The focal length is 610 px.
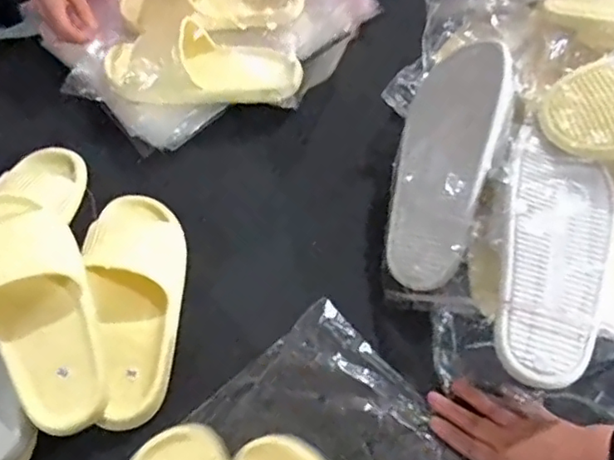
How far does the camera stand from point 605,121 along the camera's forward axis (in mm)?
583

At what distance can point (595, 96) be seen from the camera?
59.2 cm

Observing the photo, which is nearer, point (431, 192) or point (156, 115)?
point (431, 192)

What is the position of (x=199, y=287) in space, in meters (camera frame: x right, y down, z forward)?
(-0.129, 0.069, 0.733)

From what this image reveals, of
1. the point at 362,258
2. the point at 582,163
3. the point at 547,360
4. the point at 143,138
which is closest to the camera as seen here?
the point at 547,360

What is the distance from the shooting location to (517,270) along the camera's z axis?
556mm

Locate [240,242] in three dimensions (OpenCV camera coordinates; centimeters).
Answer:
(-8.1, 1.6, 74.2)

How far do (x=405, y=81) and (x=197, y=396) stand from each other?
44.4cm

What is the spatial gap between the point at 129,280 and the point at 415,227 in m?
0.307

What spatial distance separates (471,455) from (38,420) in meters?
0.406

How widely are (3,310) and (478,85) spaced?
520 millimetres

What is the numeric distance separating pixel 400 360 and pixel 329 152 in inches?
10.35

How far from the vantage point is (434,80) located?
67.9cm

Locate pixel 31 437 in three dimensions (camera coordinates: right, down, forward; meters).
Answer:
(-0.265, 0.200, 0.588)

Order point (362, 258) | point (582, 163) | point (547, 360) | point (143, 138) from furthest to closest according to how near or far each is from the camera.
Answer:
point (143, 138) → point (362, 258) → point (582, 163) → point (547, 360)

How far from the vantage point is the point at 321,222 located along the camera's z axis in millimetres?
723

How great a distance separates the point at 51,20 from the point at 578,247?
705 mm

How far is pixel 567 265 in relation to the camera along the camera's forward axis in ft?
1.839

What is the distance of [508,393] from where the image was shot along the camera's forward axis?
1.904 feet

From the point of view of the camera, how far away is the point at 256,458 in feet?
1.826

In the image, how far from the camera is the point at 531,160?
1.977 feet

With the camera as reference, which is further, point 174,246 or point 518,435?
point 174,246

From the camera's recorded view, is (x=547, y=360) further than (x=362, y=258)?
No
